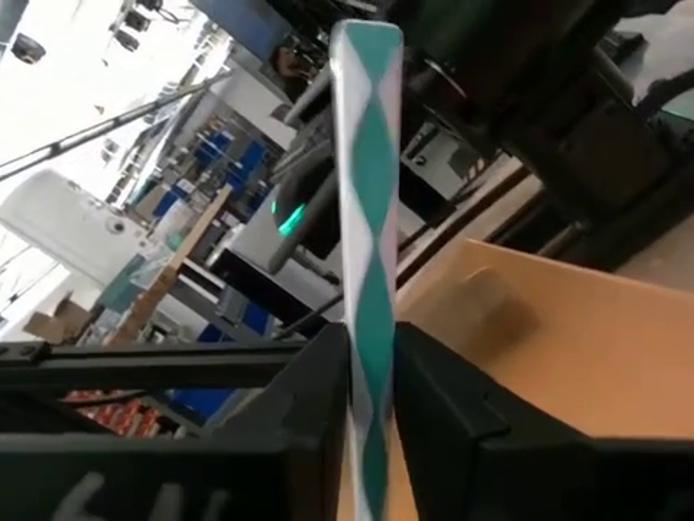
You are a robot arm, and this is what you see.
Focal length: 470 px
> Tell me how far into the scene the spot at pixel (431, 239) sits, measured from the camera.
Roughly 383 mm
> What's the distance from my viewpoint to the spot at pixel (548, 110)?
Roughly 198 mm
> How far is the spot at pixel (7, 62) from where the picture was taken?
Roughly 2896 mm
